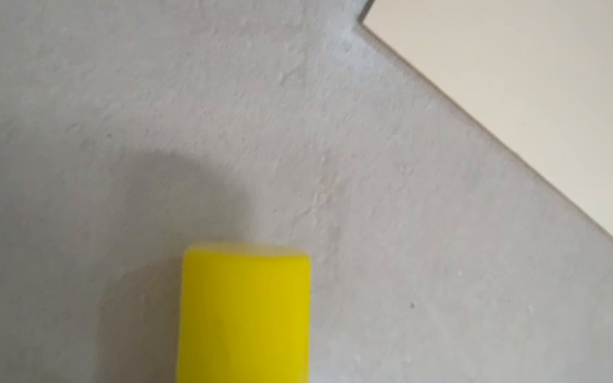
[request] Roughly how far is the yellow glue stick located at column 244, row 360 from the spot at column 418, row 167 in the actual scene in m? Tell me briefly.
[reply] My estimate is 0.074 m.
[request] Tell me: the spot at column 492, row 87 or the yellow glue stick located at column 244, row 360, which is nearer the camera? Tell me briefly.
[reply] Going with the yellow glue stick located at column 244, row 360.
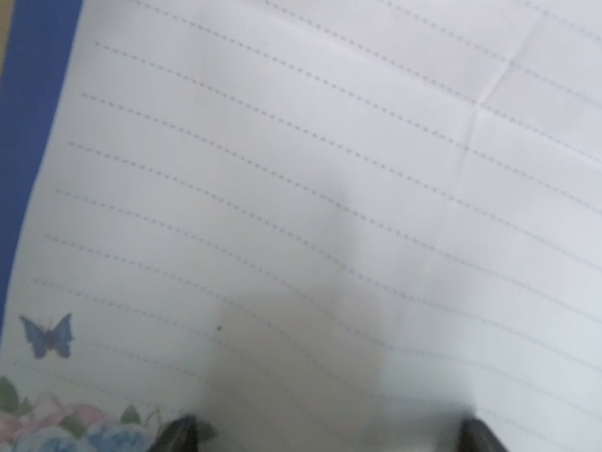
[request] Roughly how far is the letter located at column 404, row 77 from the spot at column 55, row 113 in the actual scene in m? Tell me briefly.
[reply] My estimate is 0.063 m.
